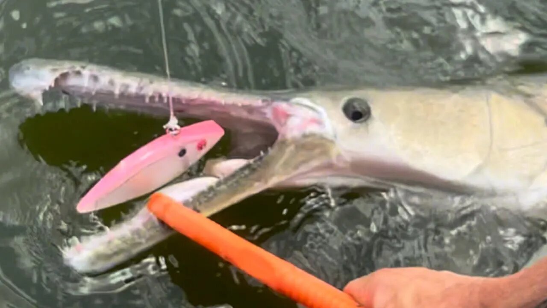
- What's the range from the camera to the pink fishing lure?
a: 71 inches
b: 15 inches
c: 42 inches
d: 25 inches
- c: 42 inches
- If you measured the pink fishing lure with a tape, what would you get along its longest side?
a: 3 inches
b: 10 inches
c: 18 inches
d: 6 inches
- d: 6 inches
